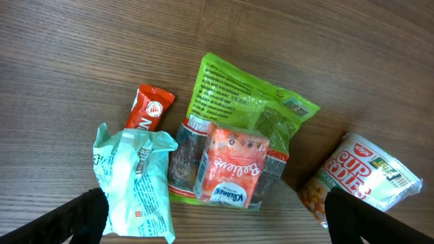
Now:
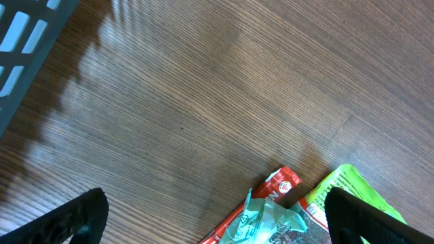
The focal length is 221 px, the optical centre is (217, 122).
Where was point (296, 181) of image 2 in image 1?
[169, 98]
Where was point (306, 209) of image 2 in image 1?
[187, 125]
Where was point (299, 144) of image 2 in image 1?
[156, 53]
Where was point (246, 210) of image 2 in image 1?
[96, 148]
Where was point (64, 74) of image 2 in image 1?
out of view
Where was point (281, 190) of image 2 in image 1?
[150, 114]
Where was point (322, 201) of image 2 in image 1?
[200, 109]
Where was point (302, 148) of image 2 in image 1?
[163, 57]
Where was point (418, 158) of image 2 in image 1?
[314, 26]
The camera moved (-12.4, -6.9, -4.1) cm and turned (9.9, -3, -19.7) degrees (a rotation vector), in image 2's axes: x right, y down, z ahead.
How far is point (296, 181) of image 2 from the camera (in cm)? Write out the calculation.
Match in image 1: (169, 98)
Lens distortion: small
Corrected for the turn = (169, 98) rotated by (-9.9, 3, 19.7) degrees = (185, 123)
Parallax in x = 185 - 296 = -111 px
Pixels from centre = 185 - 217 = -32 px
Depth = (focal length · move right - pixels from centre · move ahead) / parallax = (221 · (-12.4) - (-32) · (-4.1)) / (-111) = (-2740.4 - 131.2) / (-111) = -2871.6 / (-111) = 25.9 cm
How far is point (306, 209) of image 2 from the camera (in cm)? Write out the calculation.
Match in image 1: (187, 125)
Lens distortion: small
Corrected for the turn = (187, 125) rotated by (-9.9, 3, 19.7) degrees = (192, 154)
Parallax in x = 192 - 306 = -114 px
Pixels from centre = 192 - 217 = -25 px
Depth = (focal length · move right - pixels from centre · move ahead) / parallax = (221 · (-12.4) - (-25) · (-4.1)) / (-114) = (-2740.4 - 102.5) / (-114) = -2842.9 / (-114) = 24.9 cm
